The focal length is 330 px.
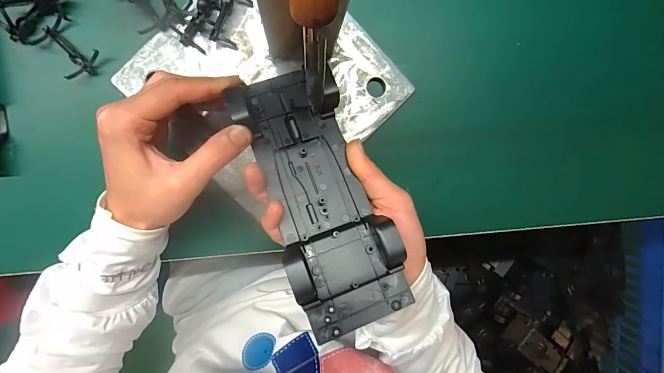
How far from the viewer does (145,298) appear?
311 millimetres

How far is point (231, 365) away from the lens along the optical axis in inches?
13.74

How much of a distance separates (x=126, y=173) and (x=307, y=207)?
0.408 ft

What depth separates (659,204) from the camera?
1.175 feet

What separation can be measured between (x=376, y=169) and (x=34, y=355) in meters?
0.314

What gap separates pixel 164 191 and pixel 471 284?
0.835 metres

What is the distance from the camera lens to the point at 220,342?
0.368m

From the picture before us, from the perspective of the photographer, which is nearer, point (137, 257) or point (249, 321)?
point (137, 257)

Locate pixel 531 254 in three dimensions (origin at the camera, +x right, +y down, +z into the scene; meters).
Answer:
(0.494, 0.167, 0.828)

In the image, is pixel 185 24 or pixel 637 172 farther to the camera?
pixel 637 172

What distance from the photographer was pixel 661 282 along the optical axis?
756mm

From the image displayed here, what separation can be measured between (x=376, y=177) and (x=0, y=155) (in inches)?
12.84

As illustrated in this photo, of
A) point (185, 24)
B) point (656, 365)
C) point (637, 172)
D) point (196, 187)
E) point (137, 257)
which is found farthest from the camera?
point (656, 365)

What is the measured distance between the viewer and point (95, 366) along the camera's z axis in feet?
0.970

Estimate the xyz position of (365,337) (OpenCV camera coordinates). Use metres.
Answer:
(0.026, 0.119, 0.265)

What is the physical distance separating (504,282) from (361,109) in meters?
0.737

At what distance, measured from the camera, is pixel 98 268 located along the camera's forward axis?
25.4cm

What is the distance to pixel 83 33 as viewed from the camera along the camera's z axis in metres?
0.302

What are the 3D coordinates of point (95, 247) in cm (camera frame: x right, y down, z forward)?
(-17.4, 4.5, 24.7)

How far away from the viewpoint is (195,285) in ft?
1.469

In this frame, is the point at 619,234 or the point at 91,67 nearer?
the point at 91,67

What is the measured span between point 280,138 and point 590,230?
2.827 feet

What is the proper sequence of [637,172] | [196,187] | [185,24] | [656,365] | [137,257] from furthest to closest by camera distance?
1. [656,365]
2. [637,172]
3. [185,24]
4. [137,257]
5. [196,187]
